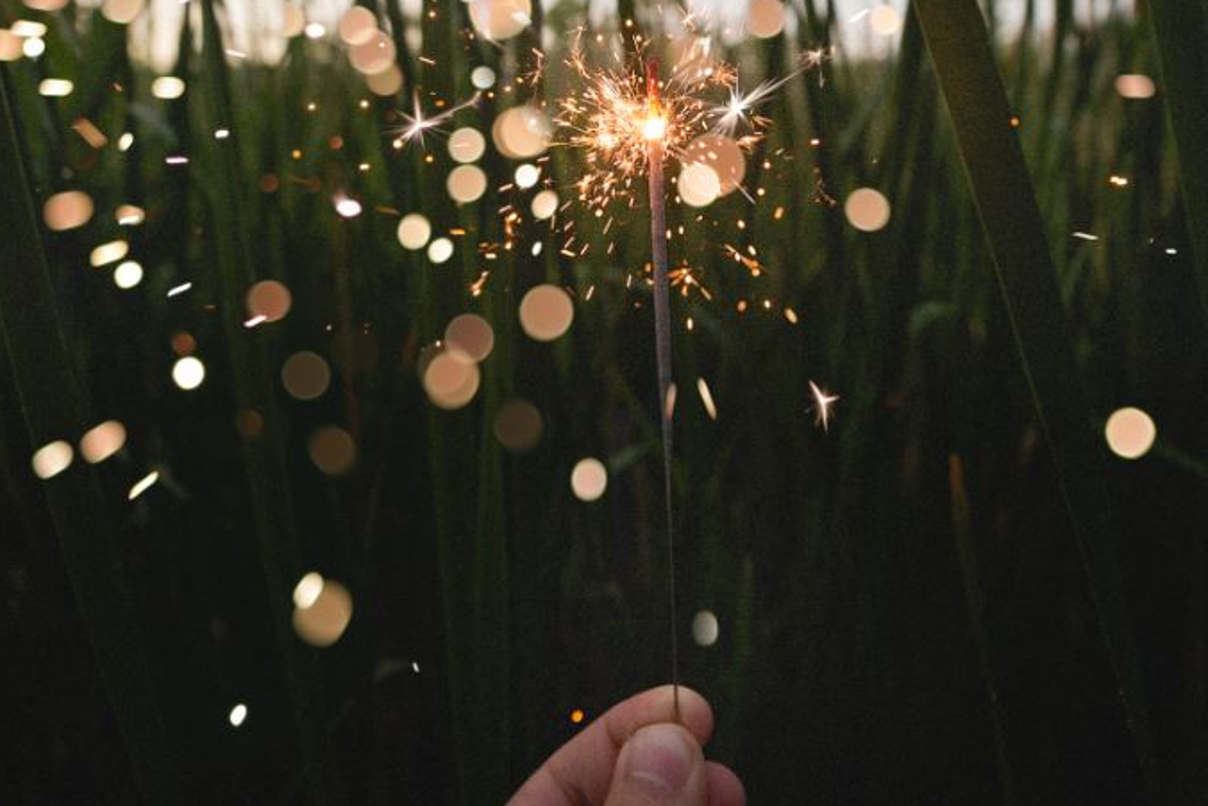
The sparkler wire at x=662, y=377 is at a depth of 35.1 cm.
